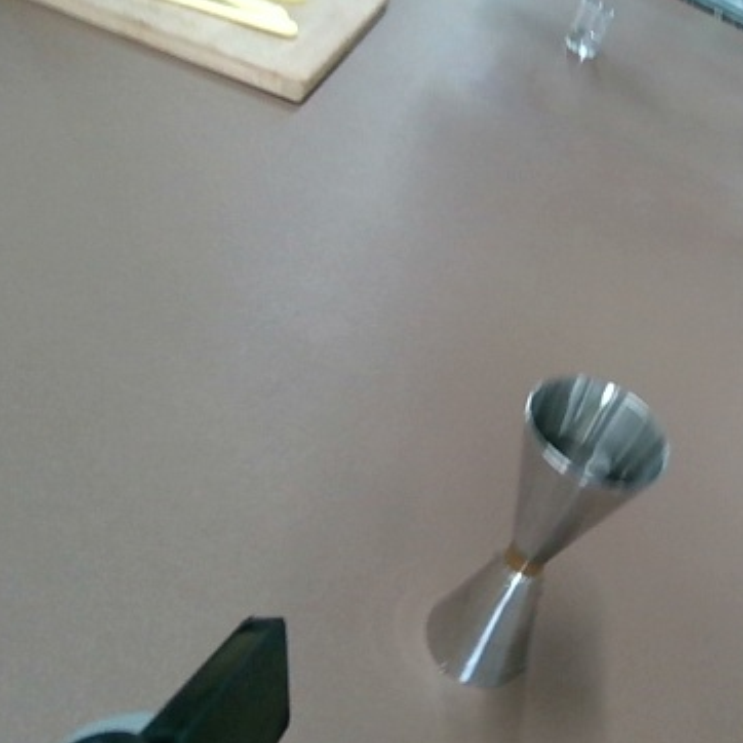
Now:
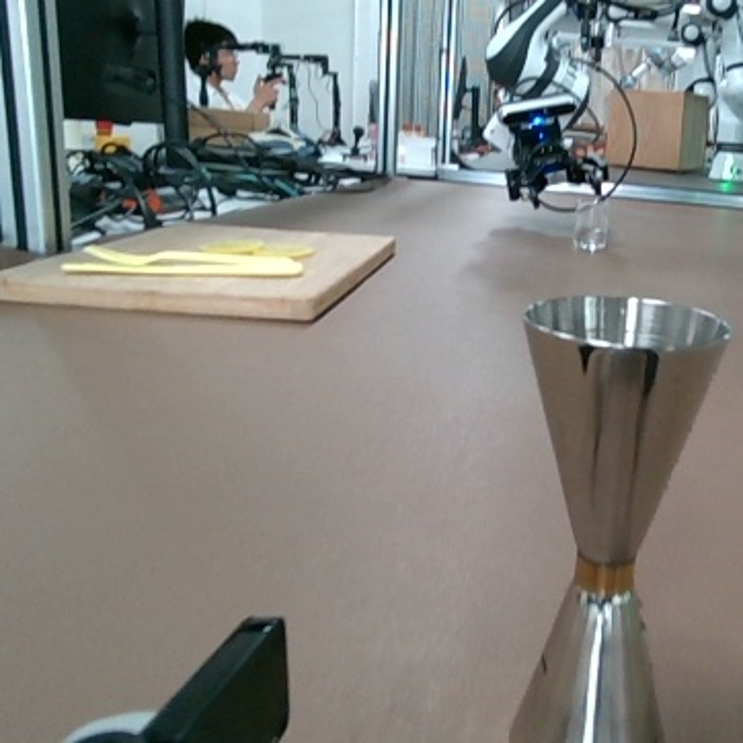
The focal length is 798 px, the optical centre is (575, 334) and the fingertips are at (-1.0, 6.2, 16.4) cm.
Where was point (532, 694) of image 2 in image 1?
[449, 606]
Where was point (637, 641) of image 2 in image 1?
[533, 602]
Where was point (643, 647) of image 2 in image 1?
[535, 603]
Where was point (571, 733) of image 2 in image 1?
[469, 643]
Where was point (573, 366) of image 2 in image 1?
[541, 469]
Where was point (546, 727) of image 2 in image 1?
[454, 631]
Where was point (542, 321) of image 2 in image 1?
[533, 408]
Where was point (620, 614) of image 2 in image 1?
[527, 589]
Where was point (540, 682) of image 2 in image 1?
[458, 603]
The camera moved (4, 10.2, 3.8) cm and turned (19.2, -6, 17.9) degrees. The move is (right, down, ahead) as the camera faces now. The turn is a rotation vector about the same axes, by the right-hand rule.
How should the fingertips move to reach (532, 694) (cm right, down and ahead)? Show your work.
In image 1: (449, 606)
Lens distortion: small
Corrected for the turn = (449, 606) rotated by (-19.2, 6, -17.9) degrees = (671, 970)
Shift in y = 970 - 694 = 276 px
Pixels from centre = 970 - 334 = 636 px
Depth = (focal length * move down - pixels from centre * move ahead) / shift = (798 * 10.2 - 636 * 3.8) / 276 = (8139.6 - 2416.8) / 276 = 5722.8 / 276 = 20.7 cm
Right of the camera = (x - centre x) * depth / focal length = (532 - 575) * 20.7 / 798 = -1.1 cm
Down from the camera = (y - centre y) * depth / focal length = (694 - 334) * 20.7 / 798 = 9.3 cm
Offset = (right, down, depth) - fingertips = (-1.1, 9.3, 20.7) - (-1.0, 6.2, 16.4) = (-0.1, 3.1, 4.3) cm
Between the fingers? no
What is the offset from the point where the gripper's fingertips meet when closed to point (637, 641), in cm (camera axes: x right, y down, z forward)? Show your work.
In image 1: (533, 602)
Lens distortion: small
Corrected for the turn = (533, 602) rotated by (-19.2, 6, -17.9) degrees = (766, 936)
Shift in y = 936 - 641 = 295 px
Pixels from centre = 936 - 334 = 602 px
Depth = (focal length * move down - pixels from centre * move ahead) / shift = (798 * 10.2 - 602 * 3.8) / 295 = (8139.6 - 2287.6) / 295 = 5852 / 295 = 19.8 cm
Right of the camera = (x - centre x) * depth / focal length = (637 - 575) * 19.8 / 798 = 1.5 cm
Down from the camera = (y - centre y) * depth / focal length = (641 - 334) * 19.8 / 798 = 7.6 cm
Offset = (right, down, depth) - fingertips = (1.5, 7.6, 19.8) - (-1.0, 6.2, 16.4) = (2.5, 1.4, 3.4) cm
Between the fingers? no
